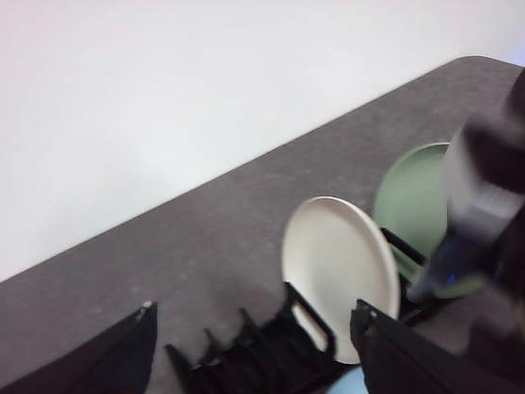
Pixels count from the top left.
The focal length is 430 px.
How long is a straight line from the fingertips to the rack at pixel [249, 381] in cm?
My estimate: 44.1 cm.
